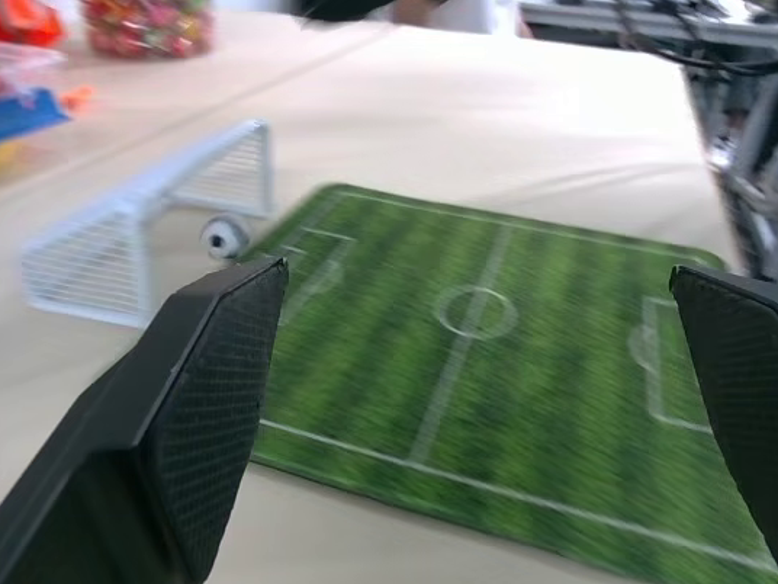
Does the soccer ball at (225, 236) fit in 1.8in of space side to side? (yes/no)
yes
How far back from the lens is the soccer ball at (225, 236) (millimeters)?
About 274mm.
